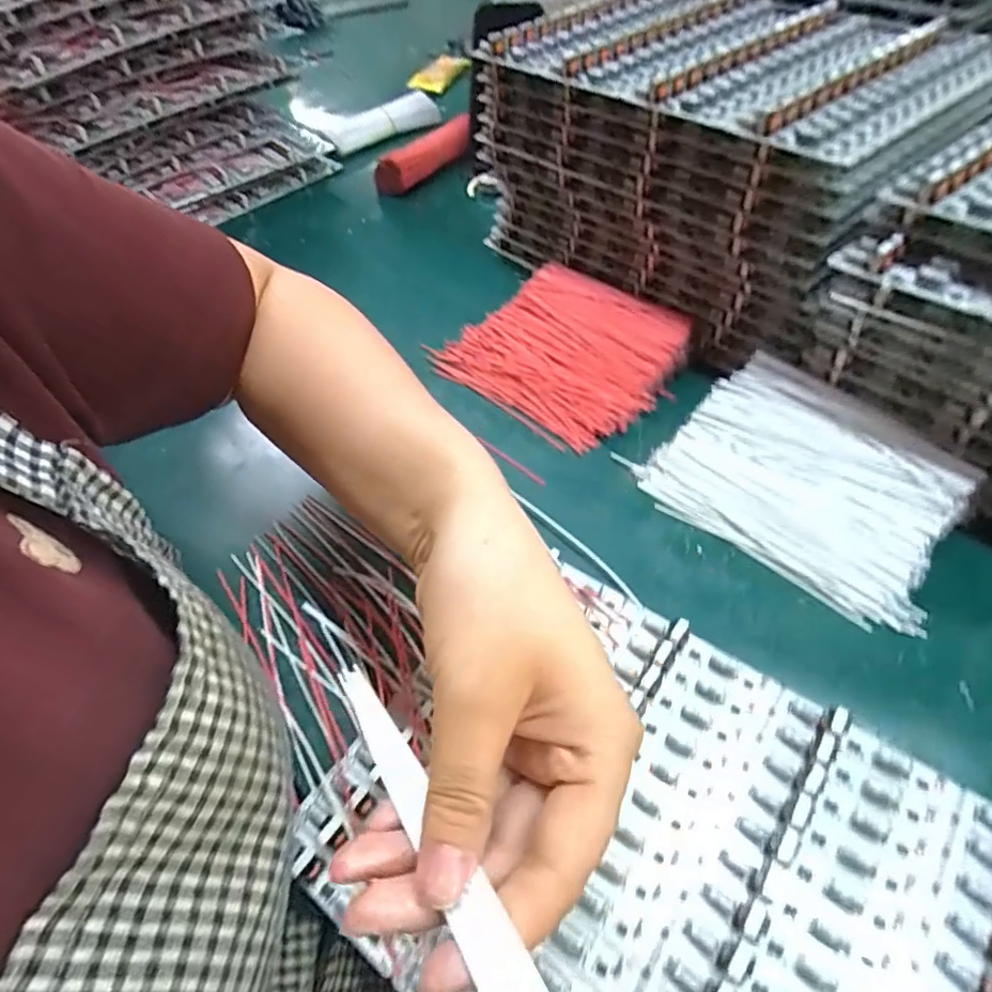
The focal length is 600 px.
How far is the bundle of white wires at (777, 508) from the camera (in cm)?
34.7
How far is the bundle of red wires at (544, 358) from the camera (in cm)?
45.0
